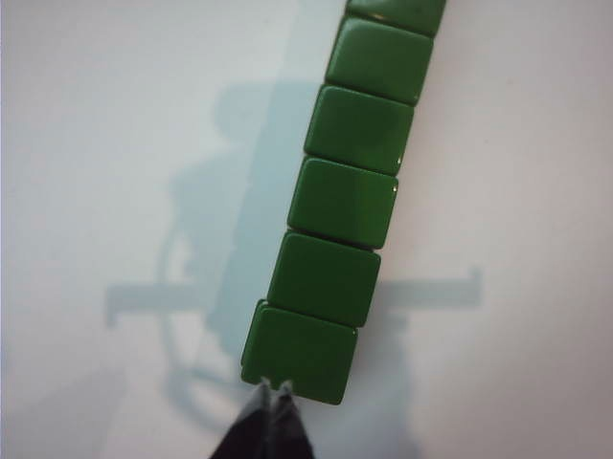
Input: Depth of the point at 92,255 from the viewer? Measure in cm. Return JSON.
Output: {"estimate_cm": 22.7}
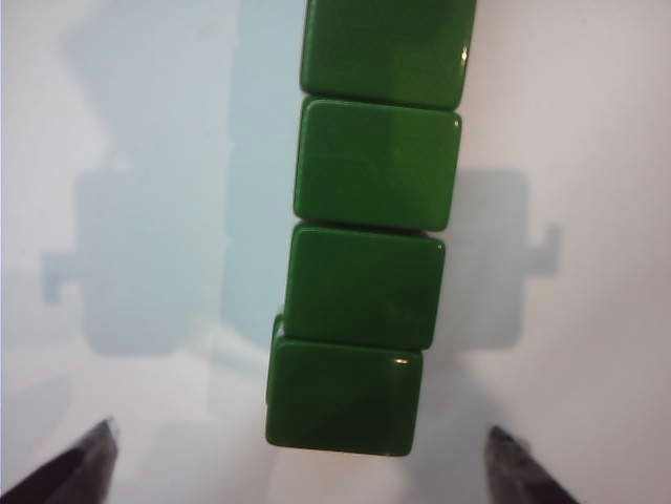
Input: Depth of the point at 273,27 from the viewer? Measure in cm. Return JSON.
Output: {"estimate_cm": 16.6}
